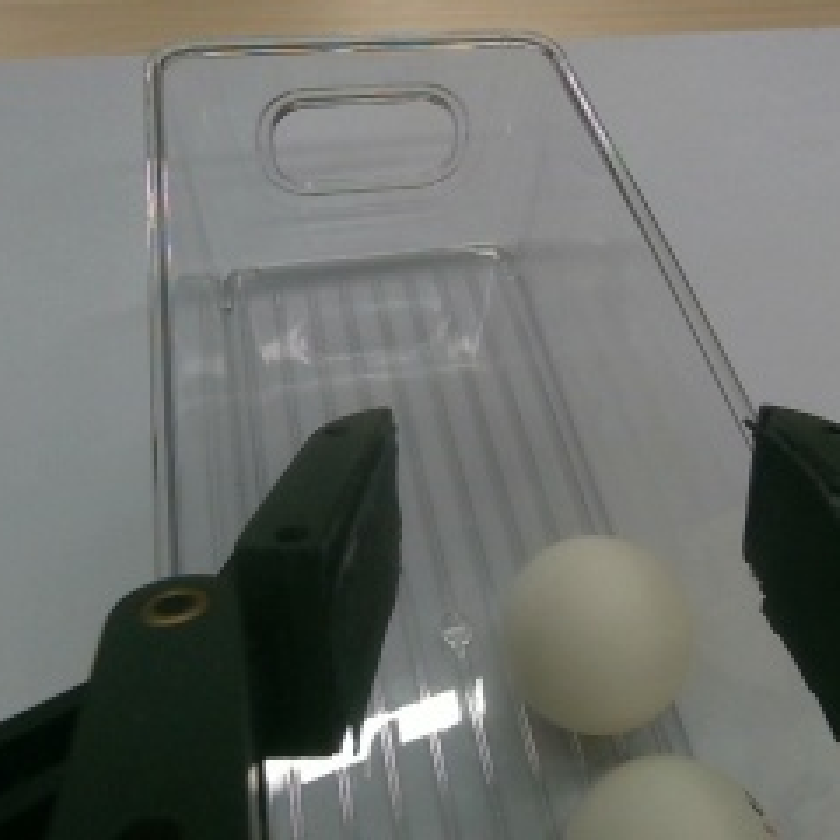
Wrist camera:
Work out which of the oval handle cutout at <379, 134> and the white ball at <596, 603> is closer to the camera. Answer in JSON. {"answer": "white ball"}
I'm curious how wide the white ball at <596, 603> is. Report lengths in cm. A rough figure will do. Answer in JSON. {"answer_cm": 4}
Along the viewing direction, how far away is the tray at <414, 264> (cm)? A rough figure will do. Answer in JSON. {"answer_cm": 25}
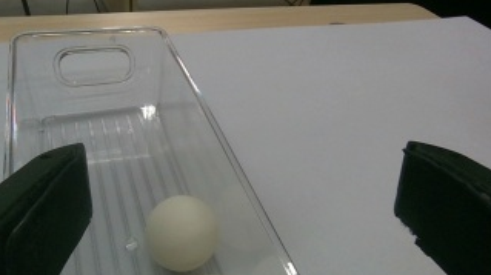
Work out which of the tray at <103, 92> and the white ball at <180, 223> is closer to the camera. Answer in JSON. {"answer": "white ball"}
